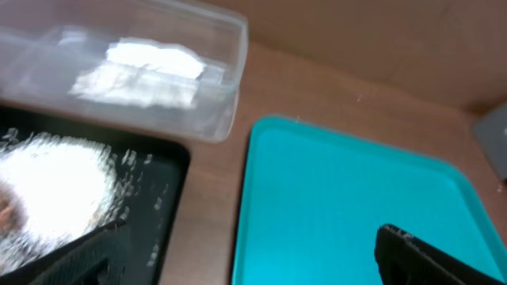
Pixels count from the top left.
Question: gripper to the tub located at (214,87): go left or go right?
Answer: Left.

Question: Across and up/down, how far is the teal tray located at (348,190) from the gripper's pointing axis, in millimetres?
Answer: Right 143 mm; down 165 mm.

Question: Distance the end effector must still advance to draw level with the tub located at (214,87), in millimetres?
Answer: 232 mm.

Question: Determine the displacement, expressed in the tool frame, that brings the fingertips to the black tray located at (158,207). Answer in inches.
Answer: Left 4.4 in; down 5.0 in; forward 6.5 in.

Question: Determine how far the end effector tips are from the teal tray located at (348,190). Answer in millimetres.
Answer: 332 mm.

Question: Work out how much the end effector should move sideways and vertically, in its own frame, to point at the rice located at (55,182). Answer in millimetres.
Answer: Left 220 mm; down 91 mm.

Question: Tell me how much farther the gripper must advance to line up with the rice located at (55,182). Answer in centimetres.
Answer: 16.2 cm.

